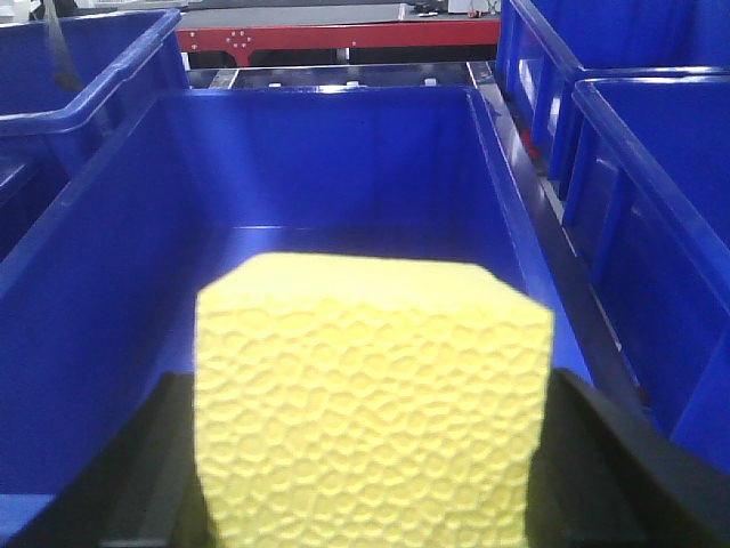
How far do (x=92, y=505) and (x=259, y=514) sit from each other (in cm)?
2.6

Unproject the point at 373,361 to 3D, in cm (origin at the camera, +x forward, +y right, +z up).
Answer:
(8.3, 0.1, -1.6)

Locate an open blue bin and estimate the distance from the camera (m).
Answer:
(342, 171), 0.642 m

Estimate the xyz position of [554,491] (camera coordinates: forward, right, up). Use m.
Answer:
(0.083, 0.028, -0.034)

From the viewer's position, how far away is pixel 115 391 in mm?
477

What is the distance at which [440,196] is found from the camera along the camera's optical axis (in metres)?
0.650

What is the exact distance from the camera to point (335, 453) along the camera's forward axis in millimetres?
86

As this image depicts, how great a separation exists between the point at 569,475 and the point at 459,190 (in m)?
0.550

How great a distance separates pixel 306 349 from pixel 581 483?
0.043 m

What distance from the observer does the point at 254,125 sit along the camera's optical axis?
0.616 meters

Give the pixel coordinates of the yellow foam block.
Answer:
[371, 400]

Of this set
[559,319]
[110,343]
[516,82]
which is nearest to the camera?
[559,319]

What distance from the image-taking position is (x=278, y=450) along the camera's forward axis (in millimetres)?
85

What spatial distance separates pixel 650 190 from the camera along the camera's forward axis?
43.1 centimetres

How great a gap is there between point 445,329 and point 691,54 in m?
1.039

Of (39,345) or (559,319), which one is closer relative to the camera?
(559,319)

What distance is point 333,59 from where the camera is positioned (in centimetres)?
140.6

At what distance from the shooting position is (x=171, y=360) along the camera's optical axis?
0.518m

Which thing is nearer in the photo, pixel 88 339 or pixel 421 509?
pixel 421 509
